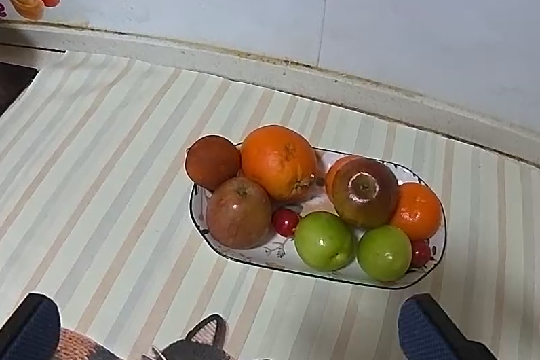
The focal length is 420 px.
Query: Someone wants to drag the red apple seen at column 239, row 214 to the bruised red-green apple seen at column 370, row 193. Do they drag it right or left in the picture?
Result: right
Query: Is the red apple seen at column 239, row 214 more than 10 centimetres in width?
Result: No
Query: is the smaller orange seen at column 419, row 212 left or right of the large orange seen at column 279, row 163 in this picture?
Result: right
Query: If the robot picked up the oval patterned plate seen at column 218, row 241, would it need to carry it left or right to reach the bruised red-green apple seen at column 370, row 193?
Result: right
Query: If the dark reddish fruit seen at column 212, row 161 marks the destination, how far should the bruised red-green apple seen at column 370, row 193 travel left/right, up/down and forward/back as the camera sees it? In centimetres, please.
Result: left by 13.8, then up by 3.0, then forward by 6.2
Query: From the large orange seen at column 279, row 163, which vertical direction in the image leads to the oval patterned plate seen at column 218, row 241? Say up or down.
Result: down
